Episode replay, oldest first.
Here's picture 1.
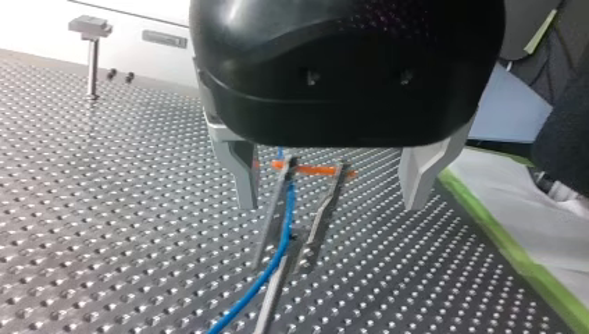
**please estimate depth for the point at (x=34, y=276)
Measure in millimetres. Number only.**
304

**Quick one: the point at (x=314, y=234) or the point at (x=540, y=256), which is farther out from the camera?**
point at (x=540, y=256)

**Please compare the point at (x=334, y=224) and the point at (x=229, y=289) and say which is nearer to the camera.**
point at (x=229, y=289)

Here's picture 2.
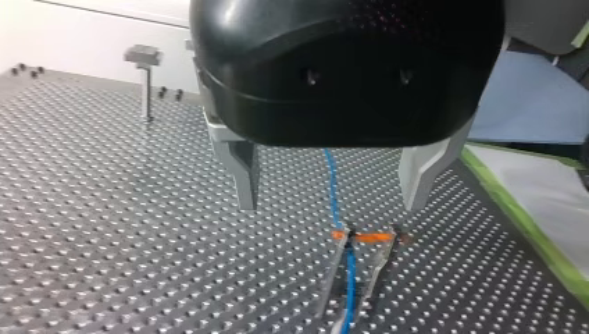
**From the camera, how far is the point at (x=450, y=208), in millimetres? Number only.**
611

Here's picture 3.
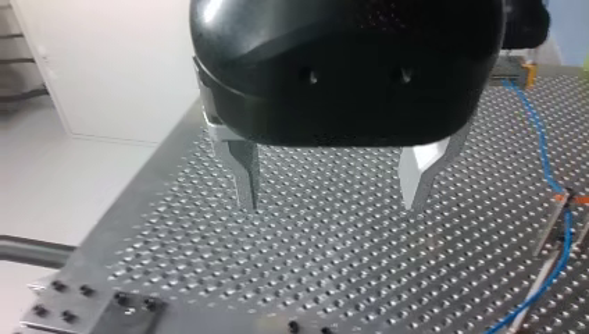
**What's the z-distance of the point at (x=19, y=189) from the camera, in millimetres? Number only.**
1630

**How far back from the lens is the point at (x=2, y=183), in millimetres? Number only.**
1666

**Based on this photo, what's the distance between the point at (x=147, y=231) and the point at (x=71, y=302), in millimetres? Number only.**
106

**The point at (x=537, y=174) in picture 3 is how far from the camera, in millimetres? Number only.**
566

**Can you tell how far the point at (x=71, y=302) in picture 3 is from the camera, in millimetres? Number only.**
414

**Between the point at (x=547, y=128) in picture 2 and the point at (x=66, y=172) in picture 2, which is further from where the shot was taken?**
point at (x=547, y=128) in picture 2

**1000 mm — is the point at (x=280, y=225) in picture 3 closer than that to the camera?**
yes

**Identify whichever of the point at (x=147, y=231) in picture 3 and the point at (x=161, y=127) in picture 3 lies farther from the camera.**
point at (x=161, y=127) in picture 3

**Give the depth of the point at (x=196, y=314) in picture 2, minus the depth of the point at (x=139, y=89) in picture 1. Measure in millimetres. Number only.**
-352

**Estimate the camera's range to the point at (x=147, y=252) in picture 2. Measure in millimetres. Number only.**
407

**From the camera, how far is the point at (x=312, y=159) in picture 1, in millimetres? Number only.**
630

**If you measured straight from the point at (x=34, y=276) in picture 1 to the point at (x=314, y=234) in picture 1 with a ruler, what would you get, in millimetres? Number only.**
225

